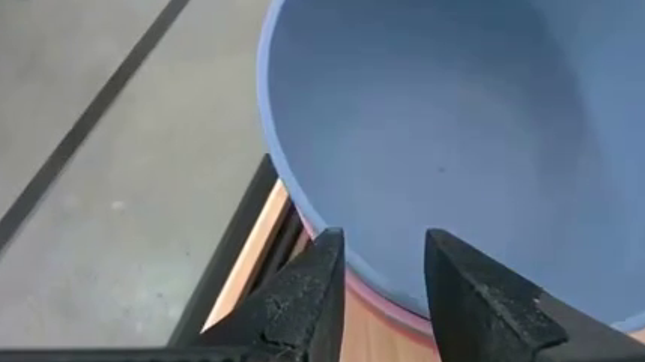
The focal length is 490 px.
Query: Which is nearer in depth, pixel 525,86 or pixel 522,347?
Result: pixel 522,347
Query: How far back from the lens is the blue-grey bowl located at 502,114, in inches? Number only.
Result: 8.2
Query: Depth of pixel 372,332 from the viewer, in inches? Number only.
Result: 9.4
Query: Tell me the distance from the camera to pixel 639,301. (in inches) Number only.
Result: 5.3
Query: Depth estimate for pixel 42,137, please. (in inches) Number only.
Result: 64.1
Query: Depth estimate for pixel 600,93, please. (in inches) Number only.
Result: 7.4
Query: Report the depth value at pixel 642,135. (in inches) Number only.
Result: 6.9
Query: Checking: how far is the blue-grey bowl located at 502,114 from pixel 600,93, in inches? Number only.
Result: 1.5
